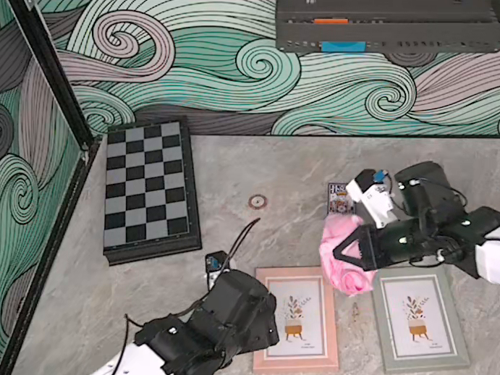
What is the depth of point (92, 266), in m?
1.01
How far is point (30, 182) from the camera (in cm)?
105.4
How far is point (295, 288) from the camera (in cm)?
98.0
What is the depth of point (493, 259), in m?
0.60
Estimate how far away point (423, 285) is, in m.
0.97
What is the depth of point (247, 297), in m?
0.64
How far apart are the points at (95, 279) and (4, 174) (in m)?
0.25
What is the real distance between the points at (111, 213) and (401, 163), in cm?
63.3
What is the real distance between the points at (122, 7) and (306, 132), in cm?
48.1
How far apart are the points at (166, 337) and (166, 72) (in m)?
0.71
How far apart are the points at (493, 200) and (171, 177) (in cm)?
68.9
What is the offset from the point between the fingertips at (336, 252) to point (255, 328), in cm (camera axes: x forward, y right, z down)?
-10.0, -11.8, 9.4
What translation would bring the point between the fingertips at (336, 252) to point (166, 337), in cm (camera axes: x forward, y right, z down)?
-25.9, -20.1, 5.9
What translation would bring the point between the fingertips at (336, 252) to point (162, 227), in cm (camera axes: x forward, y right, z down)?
19.4, -33.3, -2.2
